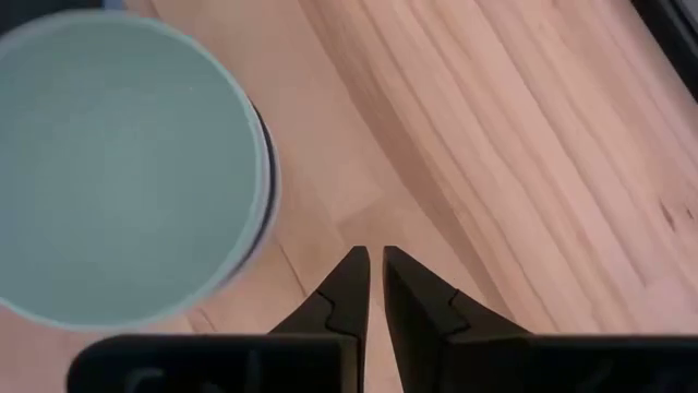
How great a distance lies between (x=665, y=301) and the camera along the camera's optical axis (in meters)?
0.30

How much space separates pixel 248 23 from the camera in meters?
0.31

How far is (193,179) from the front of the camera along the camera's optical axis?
0.18 m

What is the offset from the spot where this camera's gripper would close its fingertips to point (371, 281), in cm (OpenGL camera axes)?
(1.0, -4.9, -18.2)

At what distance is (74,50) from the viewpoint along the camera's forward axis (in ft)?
0.53

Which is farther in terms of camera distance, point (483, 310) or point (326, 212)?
point (326, 212)

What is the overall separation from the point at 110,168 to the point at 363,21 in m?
0.24

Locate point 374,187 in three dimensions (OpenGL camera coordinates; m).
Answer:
(0.024, 0.010, -0.299)

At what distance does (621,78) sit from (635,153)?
0.07m

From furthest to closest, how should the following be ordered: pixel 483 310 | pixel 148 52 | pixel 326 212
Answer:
pixel 326 212 > pixel 148 52 > pixel 483 310

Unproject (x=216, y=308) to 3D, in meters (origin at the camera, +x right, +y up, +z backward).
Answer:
(-0.104, -0.087, -0.282)

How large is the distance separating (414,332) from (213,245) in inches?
5.06

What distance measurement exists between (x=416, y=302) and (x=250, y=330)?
24.1 centimetres

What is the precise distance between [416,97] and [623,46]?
0.20 metres

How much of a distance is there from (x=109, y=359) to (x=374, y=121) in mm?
287

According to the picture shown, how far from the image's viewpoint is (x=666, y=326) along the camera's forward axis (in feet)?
0.97

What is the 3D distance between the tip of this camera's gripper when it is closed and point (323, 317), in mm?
48

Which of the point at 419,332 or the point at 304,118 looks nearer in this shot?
the point at 419,332

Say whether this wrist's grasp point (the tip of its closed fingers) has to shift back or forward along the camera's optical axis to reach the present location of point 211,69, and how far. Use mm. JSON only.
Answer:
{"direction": "forward", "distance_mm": 59}

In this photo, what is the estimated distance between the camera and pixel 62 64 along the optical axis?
0.16 m

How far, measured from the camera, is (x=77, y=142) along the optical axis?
6.70 inches

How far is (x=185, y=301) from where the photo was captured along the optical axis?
171 mm

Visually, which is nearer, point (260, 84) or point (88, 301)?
point (88, 301)

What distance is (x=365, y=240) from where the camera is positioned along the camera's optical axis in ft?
0.96

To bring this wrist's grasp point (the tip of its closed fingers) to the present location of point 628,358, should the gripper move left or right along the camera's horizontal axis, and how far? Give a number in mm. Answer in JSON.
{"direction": "right", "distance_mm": 18}

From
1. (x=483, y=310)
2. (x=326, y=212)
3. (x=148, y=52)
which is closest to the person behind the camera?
(x=483, y=310)

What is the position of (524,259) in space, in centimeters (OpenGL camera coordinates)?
(15.1, -5.0, -29.8)
